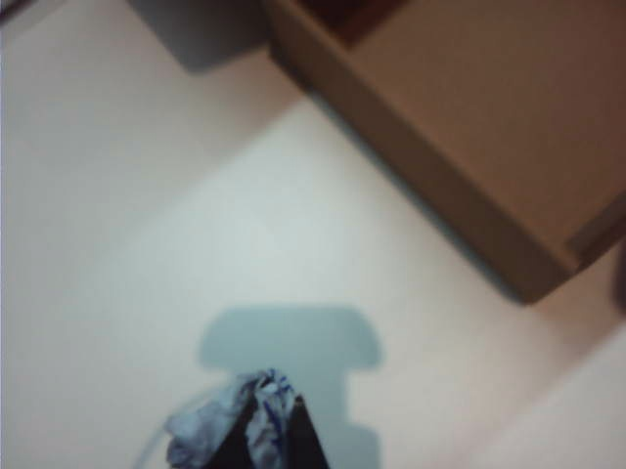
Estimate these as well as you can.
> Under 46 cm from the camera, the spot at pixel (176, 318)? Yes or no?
Yes
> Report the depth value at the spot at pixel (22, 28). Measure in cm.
31.0 cm
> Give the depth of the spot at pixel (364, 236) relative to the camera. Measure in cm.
22.6 cm
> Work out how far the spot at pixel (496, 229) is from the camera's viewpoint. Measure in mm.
171 mm
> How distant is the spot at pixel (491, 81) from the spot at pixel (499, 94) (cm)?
0.9 cm
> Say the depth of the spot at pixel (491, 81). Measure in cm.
23.5 cm
